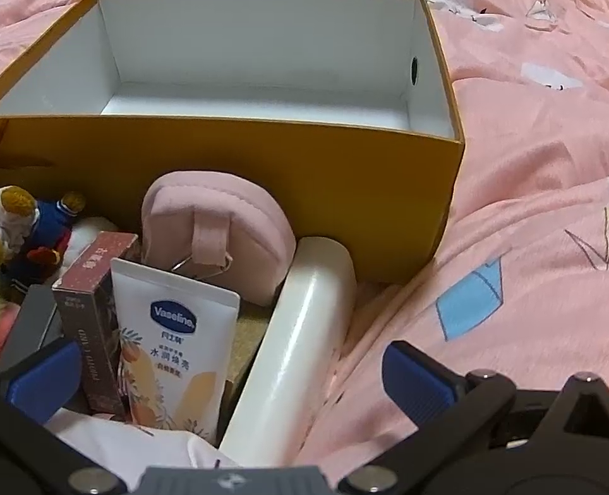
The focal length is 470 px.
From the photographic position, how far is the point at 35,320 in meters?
0.219

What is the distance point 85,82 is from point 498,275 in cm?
37.7

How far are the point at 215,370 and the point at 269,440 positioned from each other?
0.043 metres

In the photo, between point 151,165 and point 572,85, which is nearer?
point 151,165

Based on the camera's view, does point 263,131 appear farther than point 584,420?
Yes

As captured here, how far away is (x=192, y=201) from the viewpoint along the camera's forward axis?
21.9 centimetres

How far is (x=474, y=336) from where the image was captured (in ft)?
0.632

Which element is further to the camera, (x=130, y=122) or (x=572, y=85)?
(x=572, y=85)

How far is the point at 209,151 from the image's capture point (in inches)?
9.22

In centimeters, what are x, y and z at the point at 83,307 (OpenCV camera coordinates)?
(-10.3, 2.9, 20.5)

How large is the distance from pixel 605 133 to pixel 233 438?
36.2 cm

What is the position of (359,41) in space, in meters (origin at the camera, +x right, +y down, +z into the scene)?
(0.053, -0.183, 0.396)

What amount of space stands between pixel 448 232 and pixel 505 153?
0.311 feet

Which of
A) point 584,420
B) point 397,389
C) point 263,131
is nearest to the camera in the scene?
point 584,420

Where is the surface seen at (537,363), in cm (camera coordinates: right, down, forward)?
(8.7, 4.2, 15.6)

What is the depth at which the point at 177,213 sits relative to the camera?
0.221 m

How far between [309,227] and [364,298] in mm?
65

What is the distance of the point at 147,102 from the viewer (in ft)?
1.412

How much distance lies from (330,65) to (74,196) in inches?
10.50

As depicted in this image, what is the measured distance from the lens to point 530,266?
0.685ft

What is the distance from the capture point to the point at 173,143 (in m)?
0.233

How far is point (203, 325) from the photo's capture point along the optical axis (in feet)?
0.610

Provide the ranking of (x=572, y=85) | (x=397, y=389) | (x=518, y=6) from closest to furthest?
(x=397, y=389), (x=572, y=85), (x=518, y=6)
